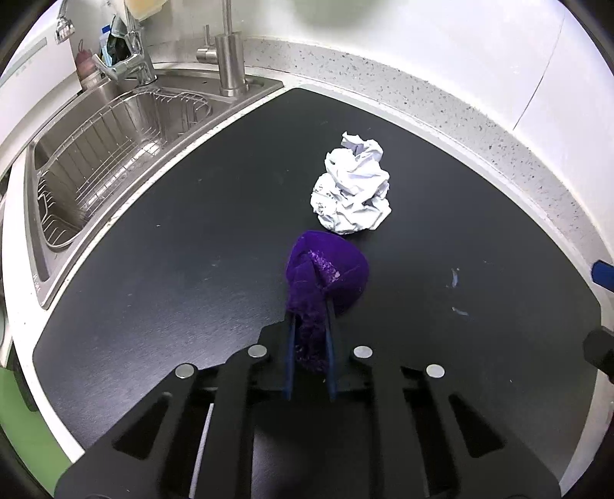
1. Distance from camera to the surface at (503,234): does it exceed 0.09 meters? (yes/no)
yes
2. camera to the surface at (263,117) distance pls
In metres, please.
0.229
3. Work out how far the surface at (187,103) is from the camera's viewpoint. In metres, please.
0.274
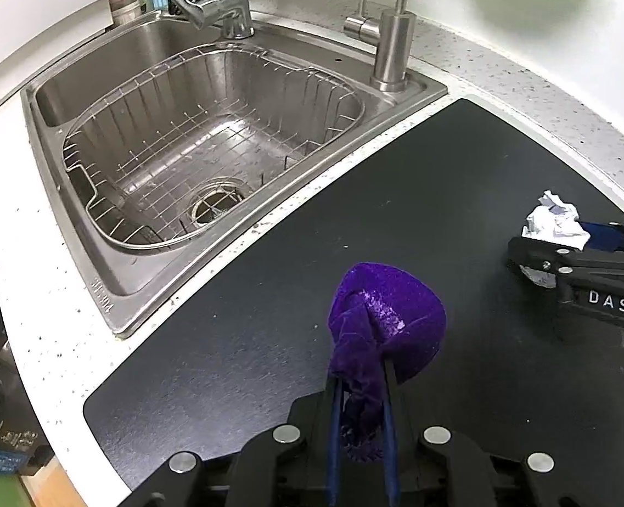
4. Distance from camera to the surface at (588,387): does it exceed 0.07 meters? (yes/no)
yes
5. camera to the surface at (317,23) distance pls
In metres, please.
0.455
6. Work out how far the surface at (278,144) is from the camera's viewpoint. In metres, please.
0.473
